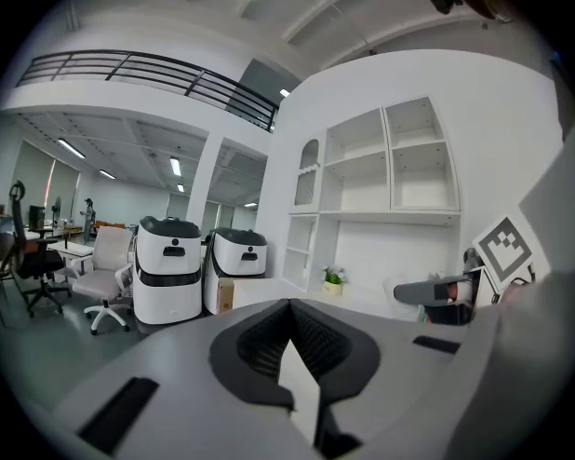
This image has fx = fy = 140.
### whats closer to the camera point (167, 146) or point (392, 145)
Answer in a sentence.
Point (392, 145) sits closer.

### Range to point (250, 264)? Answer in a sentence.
The camera is 1.29 m from point (250, 264).

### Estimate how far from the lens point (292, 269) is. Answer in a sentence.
It's about 1.07 m away.

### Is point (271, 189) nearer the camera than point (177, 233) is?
No

